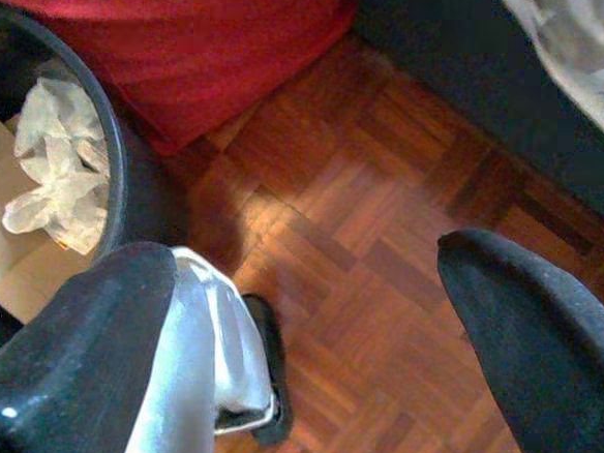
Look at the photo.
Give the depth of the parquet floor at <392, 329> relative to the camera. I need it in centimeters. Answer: 57.0 centimeters
